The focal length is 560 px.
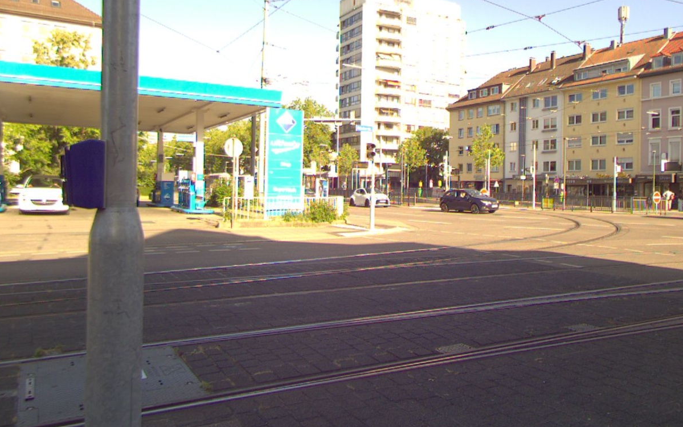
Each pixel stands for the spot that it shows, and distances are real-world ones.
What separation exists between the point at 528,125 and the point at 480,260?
7115 centimetres

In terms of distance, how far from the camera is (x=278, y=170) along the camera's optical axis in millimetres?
19848

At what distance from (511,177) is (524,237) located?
6742 centimetres

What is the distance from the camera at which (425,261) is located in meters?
9.96

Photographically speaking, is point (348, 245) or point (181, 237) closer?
point (348, 245)

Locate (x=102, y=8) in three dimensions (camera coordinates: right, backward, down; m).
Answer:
(-0.68, -1.59, -0.56)

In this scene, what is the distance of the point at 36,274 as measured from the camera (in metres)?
8.16

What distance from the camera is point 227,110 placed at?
27631mm

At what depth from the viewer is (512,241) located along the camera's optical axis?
1349cm

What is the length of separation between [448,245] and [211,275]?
617 centimetres

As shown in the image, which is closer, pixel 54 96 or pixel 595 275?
pixel 595 275

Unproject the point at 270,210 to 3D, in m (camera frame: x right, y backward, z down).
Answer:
(-2.49, -19.76, -0.13)

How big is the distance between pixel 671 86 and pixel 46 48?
6284cm

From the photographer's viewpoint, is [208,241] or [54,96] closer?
[208,241]

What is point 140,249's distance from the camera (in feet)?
39.9

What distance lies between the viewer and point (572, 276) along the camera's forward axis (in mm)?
8310

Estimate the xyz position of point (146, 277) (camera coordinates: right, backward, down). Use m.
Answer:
(-2.71, -7.98, 0.85)

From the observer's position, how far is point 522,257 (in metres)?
10.5

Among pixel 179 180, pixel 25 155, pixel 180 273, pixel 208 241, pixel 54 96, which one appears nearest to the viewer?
pixel 180 273

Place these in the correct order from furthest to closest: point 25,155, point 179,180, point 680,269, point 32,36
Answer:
point 32,36 → point 25,155 → point 179,180 → point 680,269

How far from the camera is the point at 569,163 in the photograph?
70.6 metres

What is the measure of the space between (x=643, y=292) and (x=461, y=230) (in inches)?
404

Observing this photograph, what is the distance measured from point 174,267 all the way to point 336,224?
33.9 feet
